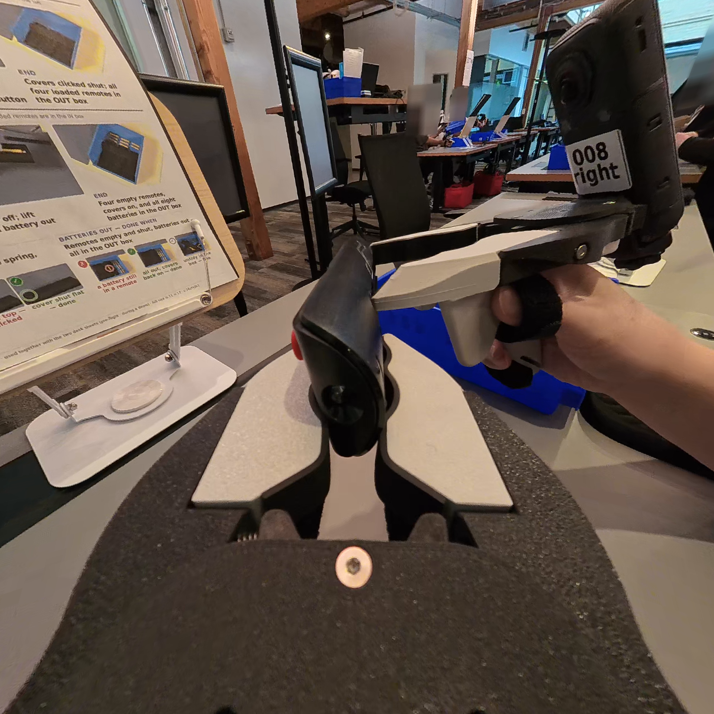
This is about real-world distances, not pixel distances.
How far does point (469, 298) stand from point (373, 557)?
0.119 m

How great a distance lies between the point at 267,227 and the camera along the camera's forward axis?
13.841 ft

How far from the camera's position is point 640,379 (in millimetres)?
171

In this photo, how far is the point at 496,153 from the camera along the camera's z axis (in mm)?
4499

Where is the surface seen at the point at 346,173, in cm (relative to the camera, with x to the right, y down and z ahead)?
(-10.7, -191.9, 312.7)

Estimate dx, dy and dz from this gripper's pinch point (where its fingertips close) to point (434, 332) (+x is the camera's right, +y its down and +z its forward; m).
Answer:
(0.104, -0.025, 0.252)

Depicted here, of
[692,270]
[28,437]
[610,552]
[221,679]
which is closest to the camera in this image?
[221,679]

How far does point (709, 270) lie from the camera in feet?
2.310

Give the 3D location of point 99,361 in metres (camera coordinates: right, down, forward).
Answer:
(-1.541, 0.028, 1.793)

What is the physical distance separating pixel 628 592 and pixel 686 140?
1.759 meters

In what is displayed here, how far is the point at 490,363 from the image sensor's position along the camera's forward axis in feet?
0.655

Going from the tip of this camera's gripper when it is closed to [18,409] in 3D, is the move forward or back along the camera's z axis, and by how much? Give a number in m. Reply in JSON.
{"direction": "forward", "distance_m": 1.350}

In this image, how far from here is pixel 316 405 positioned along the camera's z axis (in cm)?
8.7

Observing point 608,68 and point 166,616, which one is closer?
point 166,616

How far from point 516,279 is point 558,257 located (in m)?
0.018

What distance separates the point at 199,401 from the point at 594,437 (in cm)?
48.1

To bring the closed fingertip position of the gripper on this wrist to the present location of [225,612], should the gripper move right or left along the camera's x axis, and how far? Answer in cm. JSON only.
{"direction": "left", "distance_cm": 1.8}

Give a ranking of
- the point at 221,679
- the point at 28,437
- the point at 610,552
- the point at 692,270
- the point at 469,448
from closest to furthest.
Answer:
1. the point at 221,679
2. the point at 469,448
3. the point at 610,552
4. the point at 28,437
5. the point at 692,270

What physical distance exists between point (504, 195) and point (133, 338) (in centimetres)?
180.7

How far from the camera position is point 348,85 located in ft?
6.279

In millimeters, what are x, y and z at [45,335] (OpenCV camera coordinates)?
(-272, -19, 262)

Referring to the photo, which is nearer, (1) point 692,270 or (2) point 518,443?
(2) point 518,443

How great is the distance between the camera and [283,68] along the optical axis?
152.5 cm

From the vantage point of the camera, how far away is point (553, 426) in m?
0.345

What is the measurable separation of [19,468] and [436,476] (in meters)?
0.492

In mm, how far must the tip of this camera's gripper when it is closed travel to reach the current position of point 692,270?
994

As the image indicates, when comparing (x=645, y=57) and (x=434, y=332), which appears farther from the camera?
(x=434, y=332)
